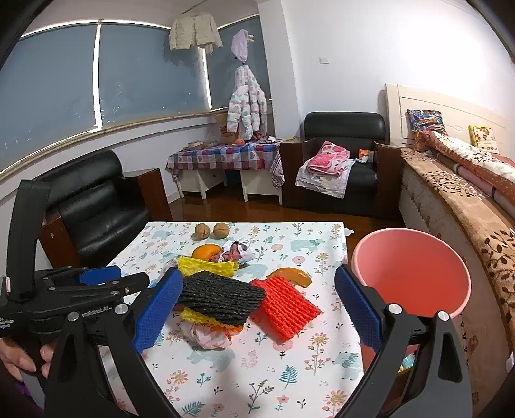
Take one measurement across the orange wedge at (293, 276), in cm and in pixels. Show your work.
Physical size ≈ 6.1 cm
Endpoints: (273, 271), (312, 281)
Size in the image = √((312 - 273)² + (281 - 271)²) = 40 px
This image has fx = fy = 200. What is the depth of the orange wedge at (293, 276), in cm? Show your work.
Depth = focal length × physical size / size in the image = 200 × 6.1 / 40 = 30.5 cm
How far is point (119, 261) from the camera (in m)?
0.37
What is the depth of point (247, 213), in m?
1.68
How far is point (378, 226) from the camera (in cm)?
119.6
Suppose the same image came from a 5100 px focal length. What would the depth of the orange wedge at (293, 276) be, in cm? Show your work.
Depth = focal length × physical size / size in the image = 5100 × 6.1 / 40 = 777.8 cm
